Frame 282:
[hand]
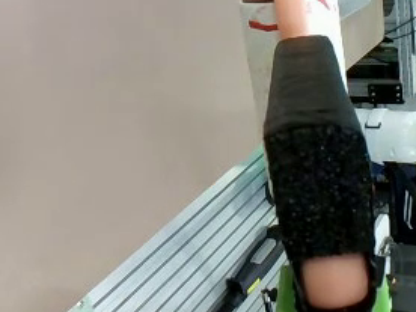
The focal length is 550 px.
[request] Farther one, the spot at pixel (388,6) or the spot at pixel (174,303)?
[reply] The spot at pixel (388,6)
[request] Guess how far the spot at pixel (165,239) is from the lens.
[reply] 32.1 inches
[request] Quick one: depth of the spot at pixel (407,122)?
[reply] 41.8 inches
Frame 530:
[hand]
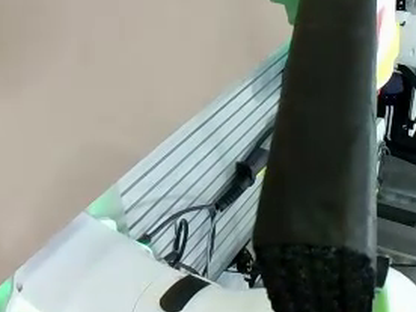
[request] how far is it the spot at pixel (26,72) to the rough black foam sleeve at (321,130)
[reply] 11.0 inches
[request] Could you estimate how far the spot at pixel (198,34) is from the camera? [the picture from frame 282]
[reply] 23.7 inches
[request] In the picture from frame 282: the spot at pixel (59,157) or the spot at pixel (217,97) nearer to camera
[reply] The spot at pixel (59,157)
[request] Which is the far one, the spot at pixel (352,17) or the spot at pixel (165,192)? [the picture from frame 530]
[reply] The spot at pixel (165,192)
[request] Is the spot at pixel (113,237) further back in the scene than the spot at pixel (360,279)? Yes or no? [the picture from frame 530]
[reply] Yes
